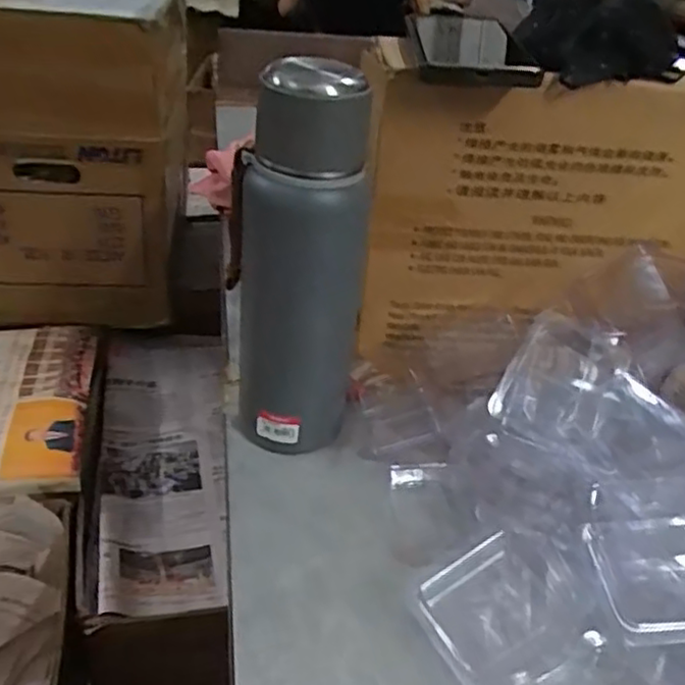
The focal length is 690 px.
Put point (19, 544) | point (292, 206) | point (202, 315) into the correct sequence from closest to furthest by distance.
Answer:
point (292, 206) < point (19, 544) < point (202, 315)

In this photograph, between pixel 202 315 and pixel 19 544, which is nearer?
pixel 19 544

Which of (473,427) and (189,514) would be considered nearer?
(473,427)

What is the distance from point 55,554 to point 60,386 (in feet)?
0.811

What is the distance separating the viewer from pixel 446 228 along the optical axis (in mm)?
537

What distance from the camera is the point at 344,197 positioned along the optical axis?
0.436 meters

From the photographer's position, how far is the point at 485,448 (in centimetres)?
50.8

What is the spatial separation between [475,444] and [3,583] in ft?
2.154

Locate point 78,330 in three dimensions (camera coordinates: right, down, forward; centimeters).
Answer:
(-43.8, -1.9, 115.4)

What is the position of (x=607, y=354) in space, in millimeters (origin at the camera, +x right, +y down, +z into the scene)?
(180, 8, 473)

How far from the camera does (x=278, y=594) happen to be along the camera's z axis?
1.423ft

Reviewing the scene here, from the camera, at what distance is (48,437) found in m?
0.921

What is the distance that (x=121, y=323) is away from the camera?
1.181m

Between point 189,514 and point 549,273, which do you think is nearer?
point 549,273

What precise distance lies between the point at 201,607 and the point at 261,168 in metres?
0.587

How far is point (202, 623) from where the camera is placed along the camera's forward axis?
79.0 cm

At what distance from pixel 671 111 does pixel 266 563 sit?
16.38 inches

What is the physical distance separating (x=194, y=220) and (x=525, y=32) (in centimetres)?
121.1

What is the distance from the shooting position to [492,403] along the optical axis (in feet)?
1.676

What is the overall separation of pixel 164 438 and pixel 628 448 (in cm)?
75.2

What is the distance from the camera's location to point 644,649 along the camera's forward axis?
412 millimetres

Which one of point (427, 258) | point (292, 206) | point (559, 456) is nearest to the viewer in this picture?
point (292, 206)

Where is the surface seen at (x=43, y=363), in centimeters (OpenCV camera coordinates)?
(-46.0, 3.2, 106.6)
